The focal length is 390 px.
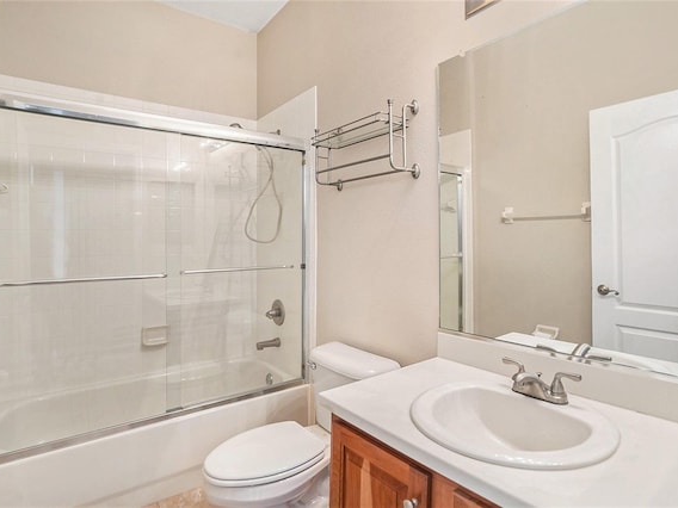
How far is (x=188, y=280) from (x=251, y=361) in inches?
23.5

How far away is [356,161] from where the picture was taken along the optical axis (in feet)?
6.30

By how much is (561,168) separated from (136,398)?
2.19m

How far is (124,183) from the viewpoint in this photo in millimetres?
2138

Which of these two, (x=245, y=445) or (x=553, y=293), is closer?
(x=553, y=293)

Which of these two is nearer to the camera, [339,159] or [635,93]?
[635,93]

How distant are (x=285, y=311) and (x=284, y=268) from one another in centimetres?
26

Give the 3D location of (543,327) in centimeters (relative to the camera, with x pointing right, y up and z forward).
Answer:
(63, -23, 119)

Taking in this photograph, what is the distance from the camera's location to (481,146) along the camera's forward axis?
53.2 inches

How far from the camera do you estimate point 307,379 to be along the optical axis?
2.34 meters

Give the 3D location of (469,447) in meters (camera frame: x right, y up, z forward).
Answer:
(0.27, -0.40, 0.81)

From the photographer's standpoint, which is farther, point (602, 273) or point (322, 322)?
point (322, 322)

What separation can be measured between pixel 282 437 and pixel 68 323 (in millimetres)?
1297

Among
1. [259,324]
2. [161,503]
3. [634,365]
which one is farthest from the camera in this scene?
[259,324]

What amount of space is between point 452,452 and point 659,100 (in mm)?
992

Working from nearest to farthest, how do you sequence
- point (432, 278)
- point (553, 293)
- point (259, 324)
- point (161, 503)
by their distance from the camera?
point (553, 293) → point (432, 278) → point (161, 503) → point (259, 324)

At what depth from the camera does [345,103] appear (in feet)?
6.51

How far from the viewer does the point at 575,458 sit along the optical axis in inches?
29.7

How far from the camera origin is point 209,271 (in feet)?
7.42

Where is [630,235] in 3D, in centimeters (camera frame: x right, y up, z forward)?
(77, 5, 101)

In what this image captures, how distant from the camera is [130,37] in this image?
244 centimetres

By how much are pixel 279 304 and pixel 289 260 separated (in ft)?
0.90

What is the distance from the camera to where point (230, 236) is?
7.68 feet
